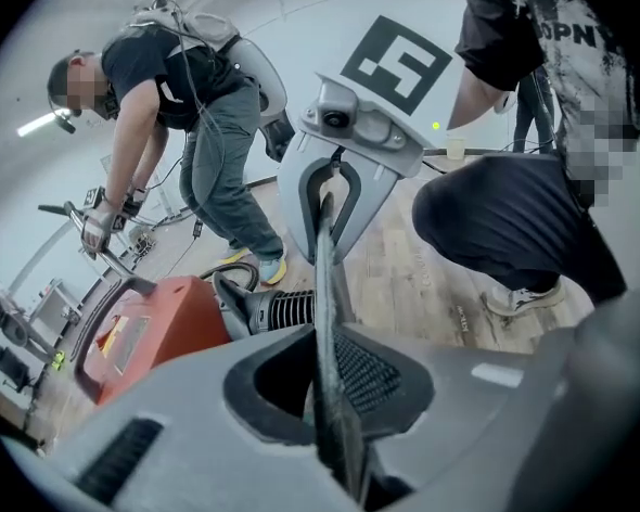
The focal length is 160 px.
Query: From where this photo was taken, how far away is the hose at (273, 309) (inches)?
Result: 5.6 in.
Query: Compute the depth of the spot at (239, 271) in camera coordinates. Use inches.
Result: 33.8 in.
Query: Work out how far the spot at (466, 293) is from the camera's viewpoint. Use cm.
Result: 45.9 cm.
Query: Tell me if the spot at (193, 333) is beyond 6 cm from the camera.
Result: Yes.
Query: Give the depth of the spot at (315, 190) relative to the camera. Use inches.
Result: 5.9 in.
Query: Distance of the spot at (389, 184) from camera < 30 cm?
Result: Yes.
